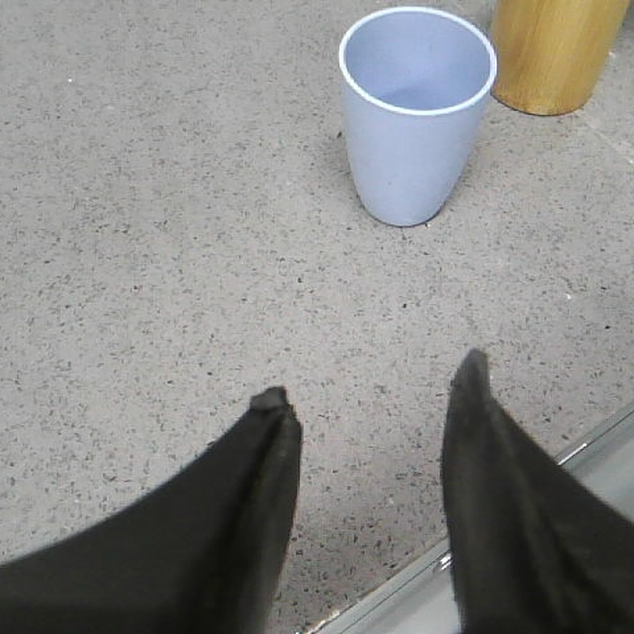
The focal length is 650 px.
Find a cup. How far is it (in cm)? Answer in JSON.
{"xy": [419, 66], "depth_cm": 36.3}
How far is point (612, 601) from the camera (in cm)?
6.2
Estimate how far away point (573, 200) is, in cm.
41.6
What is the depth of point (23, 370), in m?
0.335
